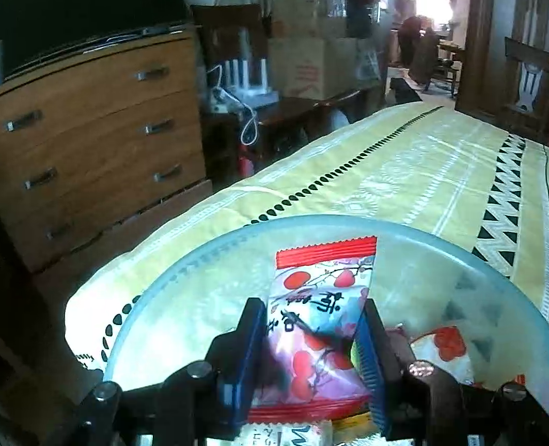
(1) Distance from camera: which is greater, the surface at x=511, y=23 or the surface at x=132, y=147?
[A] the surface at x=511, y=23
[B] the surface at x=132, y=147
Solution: [A] the surface at x=511, y=23
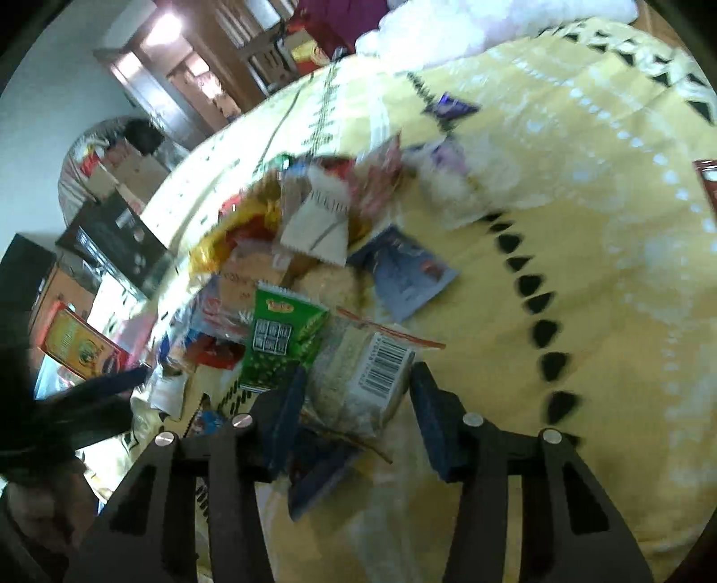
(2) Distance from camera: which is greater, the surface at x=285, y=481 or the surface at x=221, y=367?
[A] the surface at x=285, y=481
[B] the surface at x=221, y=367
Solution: [B] the surface at x=221, y=367
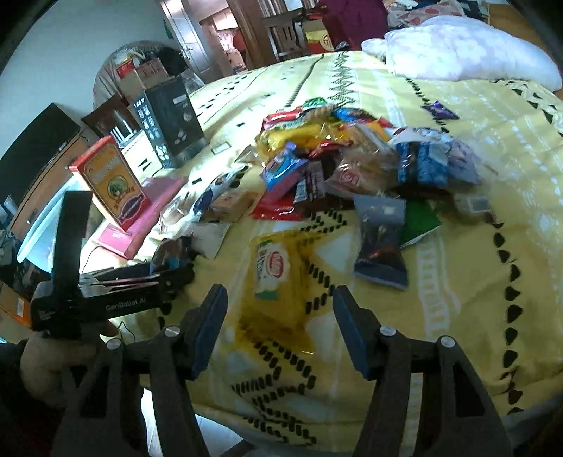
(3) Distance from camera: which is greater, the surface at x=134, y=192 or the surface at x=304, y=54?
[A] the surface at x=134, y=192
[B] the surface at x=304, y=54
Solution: [B] the surface at x=304, y=54
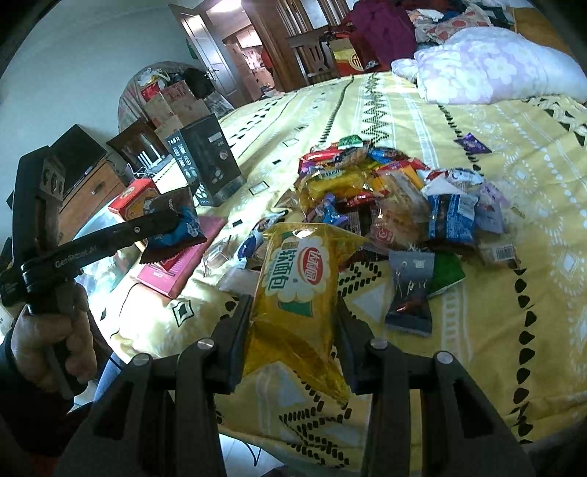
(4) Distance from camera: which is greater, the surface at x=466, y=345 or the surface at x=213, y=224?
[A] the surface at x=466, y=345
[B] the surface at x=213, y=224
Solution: [B] the surface at x=213, y=224
